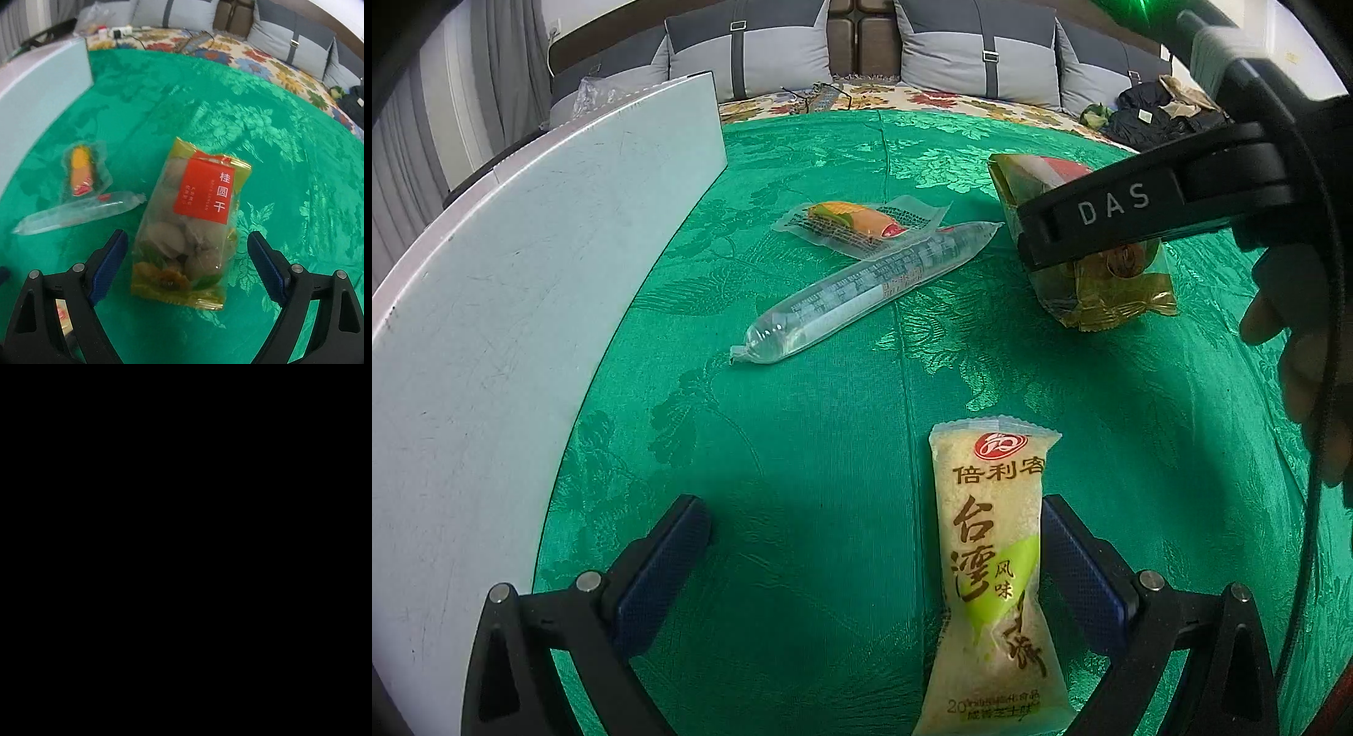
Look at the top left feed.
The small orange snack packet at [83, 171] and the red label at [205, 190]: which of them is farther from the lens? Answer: The small orange snack packet.
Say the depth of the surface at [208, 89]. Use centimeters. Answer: 26.6 centimeters.
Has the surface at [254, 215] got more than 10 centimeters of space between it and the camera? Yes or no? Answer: Yes.
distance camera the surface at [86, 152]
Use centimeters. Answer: 16.0 centimeters.
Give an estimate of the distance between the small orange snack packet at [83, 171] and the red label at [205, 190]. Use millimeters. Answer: 116 millimeters.
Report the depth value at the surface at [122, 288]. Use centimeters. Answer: 12.0 centimeters.
